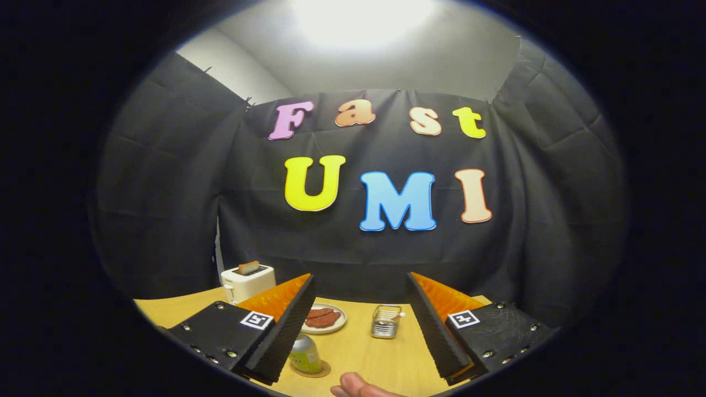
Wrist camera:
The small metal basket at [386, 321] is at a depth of 0.37 m.
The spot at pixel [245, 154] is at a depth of 0.91 m.
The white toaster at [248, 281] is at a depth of 0.43 m.
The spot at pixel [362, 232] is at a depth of 0.74 m.
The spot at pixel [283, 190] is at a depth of 0.82 m.
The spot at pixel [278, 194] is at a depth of 0.82 m.
